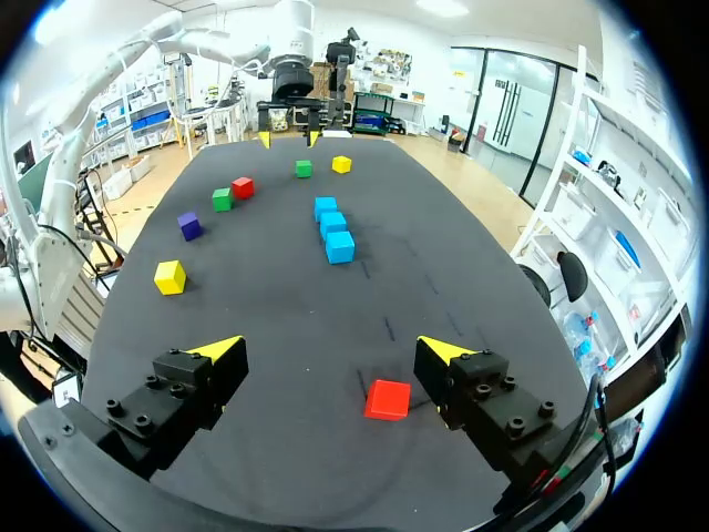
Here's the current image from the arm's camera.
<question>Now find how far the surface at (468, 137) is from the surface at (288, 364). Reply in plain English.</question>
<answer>My estimate is 478 cm.</answer>
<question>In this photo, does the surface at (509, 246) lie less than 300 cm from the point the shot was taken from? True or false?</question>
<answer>True</answer>
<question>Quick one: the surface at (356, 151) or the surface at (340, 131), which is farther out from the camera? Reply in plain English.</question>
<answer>It would be the surface at (340, 131).</answer>
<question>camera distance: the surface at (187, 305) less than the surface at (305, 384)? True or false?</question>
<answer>False</answer>
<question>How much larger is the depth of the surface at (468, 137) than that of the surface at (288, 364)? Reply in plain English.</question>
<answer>Something like 331 cm.</answer>
